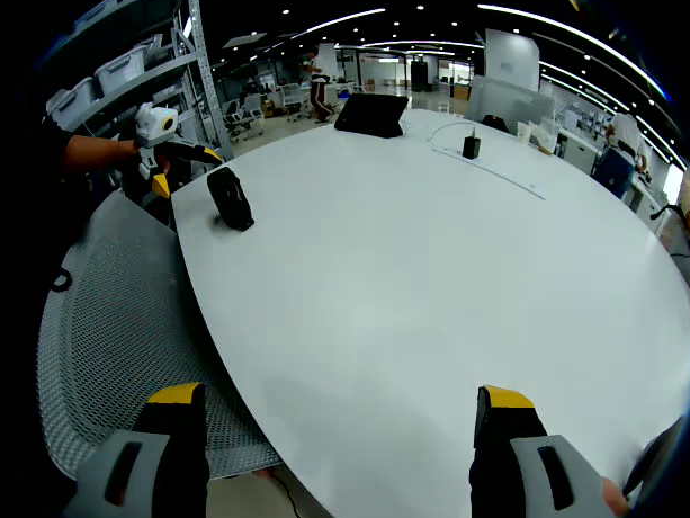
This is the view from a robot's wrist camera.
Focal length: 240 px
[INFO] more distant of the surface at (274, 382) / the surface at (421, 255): the surface at (421, 255)
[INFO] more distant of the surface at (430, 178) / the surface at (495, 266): the surface at (430, 178)
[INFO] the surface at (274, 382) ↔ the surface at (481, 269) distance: 25 centimeters
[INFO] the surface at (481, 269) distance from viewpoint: 25 centimeters
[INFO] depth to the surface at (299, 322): 22 centimeters
